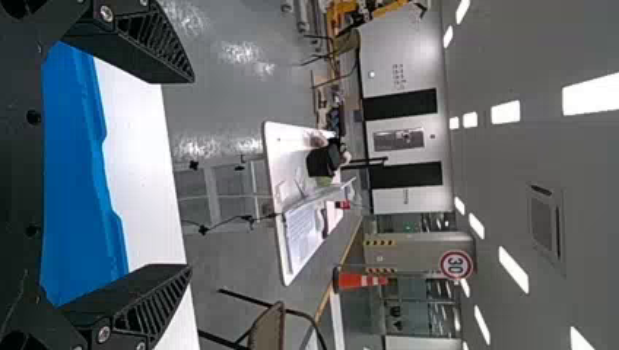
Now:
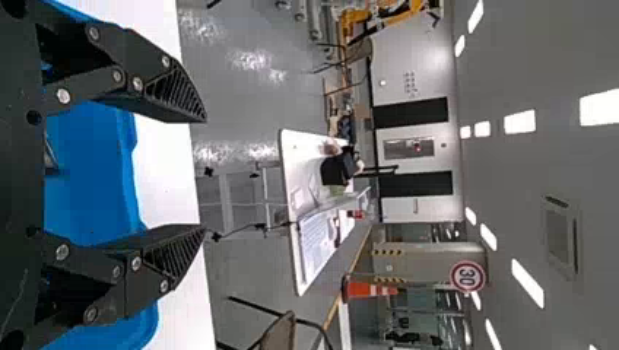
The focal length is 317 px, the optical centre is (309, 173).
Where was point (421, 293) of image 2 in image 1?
[411, 283]
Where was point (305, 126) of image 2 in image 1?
[294, 118]
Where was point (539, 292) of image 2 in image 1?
[524, 278]
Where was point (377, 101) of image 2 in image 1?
[366, 93]
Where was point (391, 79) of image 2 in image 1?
[380, 71]
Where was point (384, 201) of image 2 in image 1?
[375, 193]
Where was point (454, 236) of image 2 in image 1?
[444, 226]
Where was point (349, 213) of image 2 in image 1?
[337, 204]
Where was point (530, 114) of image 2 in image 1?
[515, 104]
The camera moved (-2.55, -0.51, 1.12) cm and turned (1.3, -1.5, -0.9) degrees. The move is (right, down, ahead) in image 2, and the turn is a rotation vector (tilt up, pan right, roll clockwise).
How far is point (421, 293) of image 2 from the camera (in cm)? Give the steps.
Same point in image 1: (411, 283)
Lens distortion: small
With the camera's turn undone = (411, 283) rotated by (-1.3, 1.5, 0.9) degrees = (419, 294)
Shift in x = 419 - 421 = -2 px, too small to triangulate
Depth by eye: about 862.4 cm
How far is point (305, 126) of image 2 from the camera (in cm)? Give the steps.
Same point in image 1: (294, 118)
Lens distortion: small
With the camera's turn undone = (294, 118) rotated by (-1.3, 1.5, 0.9) degrees = (303, 125)
Shift in x = 303 - 305 = -2 px, too small to triangulate
Depth by eye: about 364.7 cm
